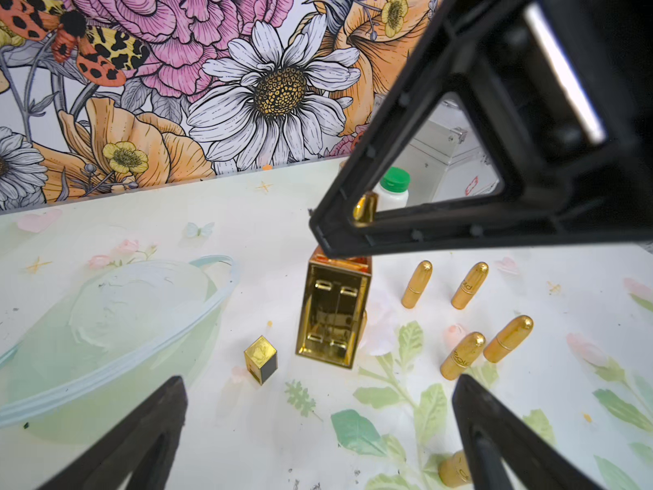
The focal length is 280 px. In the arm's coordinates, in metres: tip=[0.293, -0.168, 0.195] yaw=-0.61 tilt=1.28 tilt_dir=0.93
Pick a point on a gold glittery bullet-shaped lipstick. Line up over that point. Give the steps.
Gold glittery bullet-shaped lipstick: at (474, 279)
Going straight down, the gripper lands at: (298, 482)
Gap right in the image ≈ 0.199 m
Gap up in the image ≈ 0.173 m
Image right, in the arm's axes = (cos(yaw), sin(yaw)) = (cos(-0.61), sin(-0.61)) = (0.820, -0.573)
Image up, in the arm's axes = (-sin(yaw), cos(yaw)) = (0.573, 0.820)
Move = gap right × image right + gap up × image up = 0.199 × (0.820, -0.573) + 0.173 × (0.573, 0.820) = (0.262, 0.028) m
Target = tip + move = (0.293, -0.168) + (0.262, 0.028) = (0.555, -0.140) m
Distance to move = √(0.262² + 0.028²) = 0.263 m
Lined up to begin with (within 0.02 m)? 0.263 ≥ 0.02, so no
